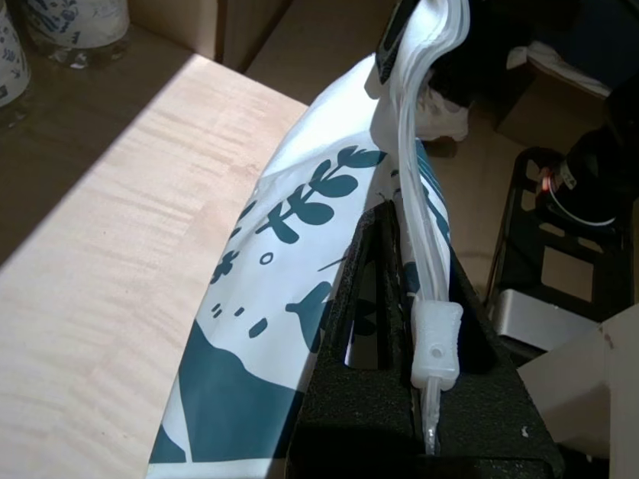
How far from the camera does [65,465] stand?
25.9cm

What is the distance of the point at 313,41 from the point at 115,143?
50.39 inches

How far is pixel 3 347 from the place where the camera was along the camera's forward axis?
0.920ft

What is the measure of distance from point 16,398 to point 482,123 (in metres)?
1.55

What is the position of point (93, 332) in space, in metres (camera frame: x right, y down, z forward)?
(-0.129, 0.053, 0.294)

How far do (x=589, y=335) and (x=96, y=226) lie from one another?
0.32m

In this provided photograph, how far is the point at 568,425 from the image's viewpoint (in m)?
0.32

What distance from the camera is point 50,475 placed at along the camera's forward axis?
25.5cm

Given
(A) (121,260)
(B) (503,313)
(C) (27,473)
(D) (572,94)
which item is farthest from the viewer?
(D) (572,94)

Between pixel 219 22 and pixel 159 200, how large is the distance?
154mm

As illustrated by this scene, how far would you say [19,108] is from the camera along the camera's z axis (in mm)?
343

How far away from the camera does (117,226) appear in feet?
1.08

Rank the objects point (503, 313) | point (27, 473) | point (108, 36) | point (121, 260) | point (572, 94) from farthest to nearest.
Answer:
point (572, 94) → point (503, 313) → point (108, 36) → point (121, 260) → point (27, 473)

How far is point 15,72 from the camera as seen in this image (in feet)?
1.05

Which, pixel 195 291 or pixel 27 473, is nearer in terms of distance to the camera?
pixel 27 473

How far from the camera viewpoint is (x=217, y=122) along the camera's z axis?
15.35 inches

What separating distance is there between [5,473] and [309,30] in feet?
4.89

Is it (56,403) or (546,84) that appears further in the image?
(546,84)

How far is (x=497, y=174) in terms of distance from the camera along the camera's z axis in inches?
58.95

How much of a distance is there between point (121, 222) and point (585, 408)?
0.31 metres

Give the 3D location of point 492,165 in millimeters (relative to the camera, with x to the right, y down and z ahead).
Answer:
(540, -233, 1519)

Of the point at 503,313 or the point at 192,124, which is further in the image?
the point at 503,313

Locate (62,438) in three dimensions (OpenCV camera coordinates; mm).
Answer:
(-132, 102, 265)
